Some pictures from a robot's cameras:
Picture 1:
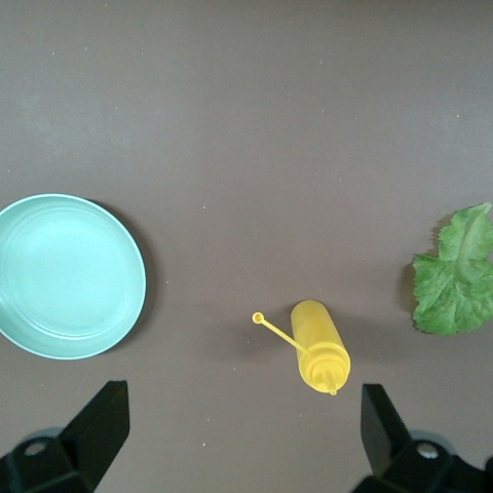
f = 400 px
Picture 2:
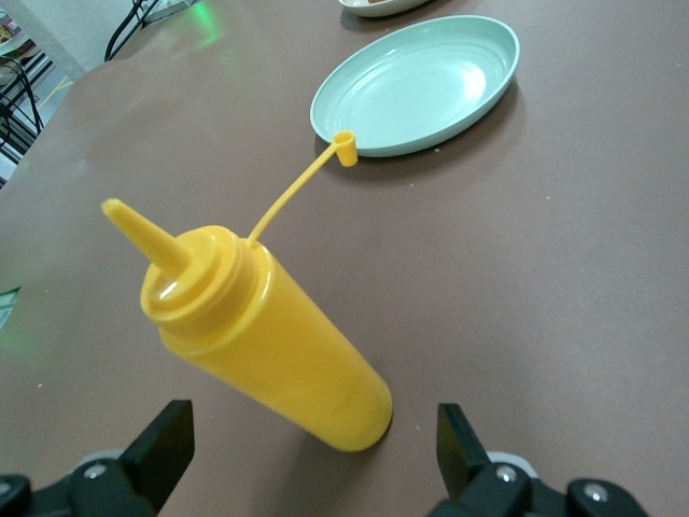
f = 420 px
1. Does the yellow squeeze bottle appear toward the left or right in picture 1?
right
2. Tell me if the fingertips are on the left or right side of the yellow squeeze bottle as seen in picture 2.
right
